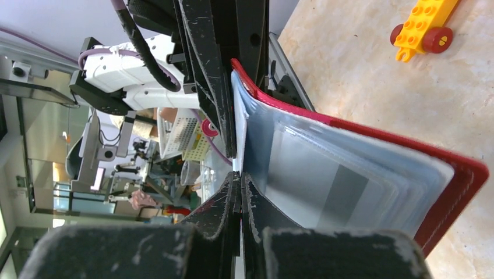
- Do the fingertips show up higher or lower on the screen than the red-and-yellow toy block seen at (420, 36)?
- The fingertips are lower in the picture.
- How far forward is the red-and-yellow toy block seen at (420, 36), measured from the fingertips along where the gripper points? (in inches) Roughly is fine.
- About 7 in along the axis.
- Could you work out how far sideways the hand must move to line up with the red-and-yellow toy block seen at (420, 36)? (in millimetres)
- Maybe 197 mm right.
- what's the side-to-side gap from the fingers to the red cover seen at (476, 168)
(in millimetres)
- Around 76 mm right.
